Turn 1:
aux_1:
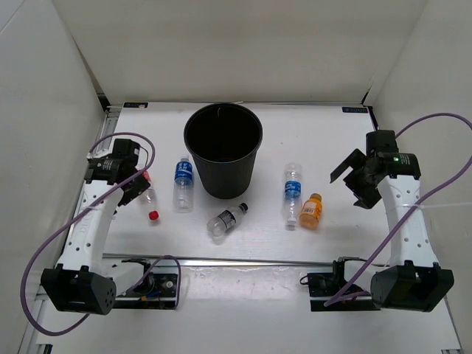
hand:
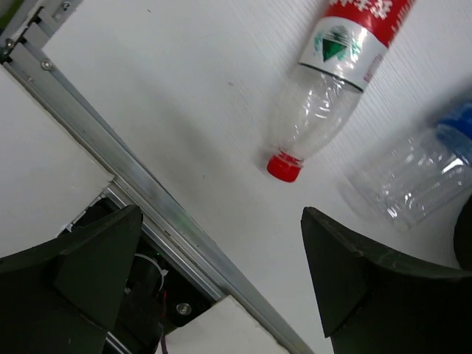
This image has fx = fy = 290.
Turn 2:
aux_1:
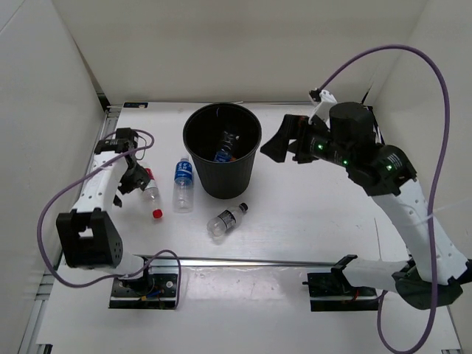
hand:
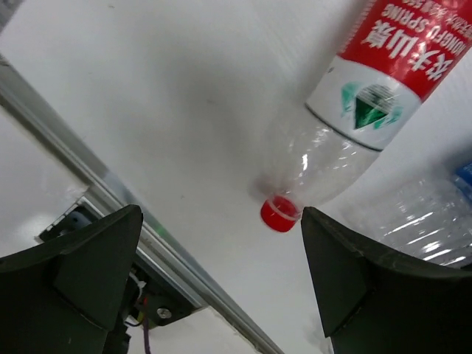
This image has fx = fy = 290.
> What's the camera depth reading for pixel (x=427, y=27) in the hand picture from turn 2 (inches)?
Approx. 6 inches.
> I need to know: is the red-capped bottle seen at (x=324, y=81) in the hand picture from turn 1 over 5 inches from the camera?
Yes.
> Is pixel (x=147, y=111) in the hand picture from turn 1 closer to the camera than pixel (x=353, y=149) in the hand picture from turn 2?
No.
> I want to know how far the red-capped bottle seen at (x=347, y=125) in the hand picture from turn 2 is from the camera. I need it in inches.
Approx. 7 inches.
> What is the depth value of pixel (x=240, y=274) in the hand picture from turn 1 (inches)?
Approx. 15 inches.
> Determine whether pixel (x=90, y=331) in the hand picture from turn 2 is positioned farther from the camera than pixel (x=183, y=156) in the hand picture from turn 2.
No.
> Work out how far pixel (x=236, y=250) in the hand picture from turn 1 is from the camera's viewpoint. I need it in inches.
Approx. 14 inches.
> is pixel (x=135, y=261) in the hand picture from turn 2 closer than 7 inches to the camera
No.
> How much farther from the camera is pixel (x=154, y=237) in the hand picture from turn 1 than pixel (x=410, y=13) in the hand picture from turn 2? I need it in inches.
8 inches.
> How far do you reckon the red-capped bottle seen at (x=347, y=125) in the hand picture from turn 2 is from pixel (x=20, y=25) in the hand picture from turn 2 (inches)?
Approx. 11 inches.
